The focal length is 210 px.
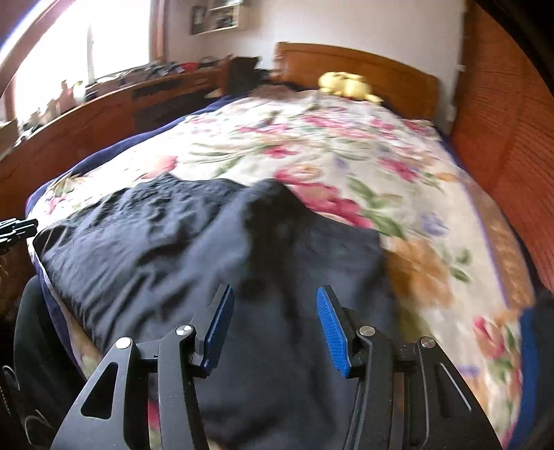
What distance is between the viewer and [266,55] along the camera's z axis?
4.572 feet

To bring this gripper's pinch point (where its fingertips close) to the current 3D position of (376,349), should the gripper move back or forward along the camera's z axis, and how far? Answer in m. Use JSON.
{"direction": "back", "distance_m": 0.067}

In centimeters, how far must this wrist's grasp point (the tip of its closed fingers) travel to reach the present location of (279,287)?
9.6

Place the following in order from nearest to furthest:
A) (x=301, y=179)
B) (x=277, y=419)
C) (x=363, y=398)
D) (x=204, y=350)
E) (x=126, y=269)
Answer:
(x=363, y=398), (x=204, y=350), (x=277, y=419), (x=126, y=269), (x=301, y=179)

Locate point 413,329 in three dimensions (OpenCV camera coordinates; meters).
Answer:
(0.196, 0.131, 0.246)

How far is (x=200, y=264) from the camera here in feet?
0.784

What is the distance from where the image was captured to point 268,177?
0.520 meters

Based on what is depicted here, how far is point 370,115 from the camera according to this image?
1136 mm

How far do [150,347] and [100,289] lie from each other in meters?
0.209

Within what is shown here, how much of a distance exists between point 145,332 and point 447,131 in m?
1.933

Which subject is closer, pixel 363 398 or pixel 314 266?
pixel 363 398

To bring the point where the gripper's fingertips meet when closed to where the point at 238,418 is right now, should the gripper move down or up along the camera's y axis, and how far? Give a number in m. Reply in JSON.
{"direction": "down", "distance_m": 0.109}

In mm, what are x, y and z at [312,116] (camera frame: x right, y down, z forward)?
(184, -620, 975)

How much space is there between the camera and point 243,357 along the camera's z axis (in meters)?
0.163

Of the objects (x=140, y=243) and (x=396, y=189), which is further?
(x=396, y=189)

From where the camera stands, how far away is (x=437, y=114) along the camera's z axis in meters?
1.207

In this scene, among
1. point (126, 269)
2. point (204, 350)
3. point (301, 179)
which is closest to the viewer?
point (204, 350)

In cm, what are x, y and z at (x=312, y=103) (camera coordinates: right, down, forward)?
(22.9, -87.3, 119.8)

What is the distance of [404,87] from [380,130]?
0.865 meters

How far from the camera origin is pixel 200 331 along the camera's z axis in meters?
0.073

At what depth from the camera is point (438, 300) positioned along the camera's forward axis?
27.7 cm

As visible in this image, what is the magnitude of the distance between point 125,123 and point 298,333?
1578mm

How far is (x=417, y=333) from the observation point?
0.239 metres

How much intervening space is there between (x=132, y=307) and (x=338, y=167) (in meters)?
0.576

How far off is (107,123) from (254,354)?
151.4cm

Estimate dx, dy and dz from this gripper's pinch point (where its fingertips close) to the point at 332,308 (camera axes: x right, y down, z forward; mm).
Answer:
(24, -5, -38)

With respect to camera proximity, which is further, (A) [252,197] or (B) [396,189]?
(B) [396,189]
